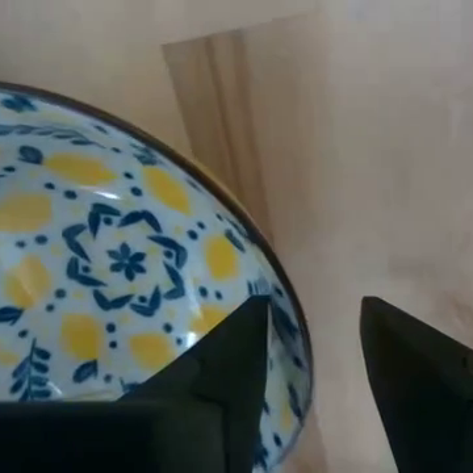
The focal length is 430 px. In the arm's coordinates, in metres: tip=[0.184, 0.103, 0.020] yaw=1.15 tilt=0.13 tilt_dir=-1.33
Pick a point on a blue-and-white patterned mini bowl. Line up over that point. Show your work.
Blue-and-white patterned mini bowl: pixel (59, 254)
Spot straight below the gripper: (316, 313)
Error right in the picture ~ -0.080 m
Error up in the picture ~ 0.003 m
Picture right, in the arm's axes = (cos(yaw), sin(yaw)) = (cos(1.15), sin(1.15)) = (0.408, 0.913)
Picture up, in the arm's axes = (-sin(yaw), cos(yaw)) = (-0.913, 0.408)
Move = error right * picture right + error up * picture up = -0.080 * (0.408, 0.913) + 0.003 * (-0.913, 0.408) = (-0.035, -0.072) m
Target = tip + move = (0.184, 0.103) + (-0.035, -0.072) = (0.149, 0.031) m
Distance to move = sqrt((-0.035)**2 + (-0.072)**2) = 0.080 m
Lined up already (within 0.02 m)? 0.080 >= 0.02, so no
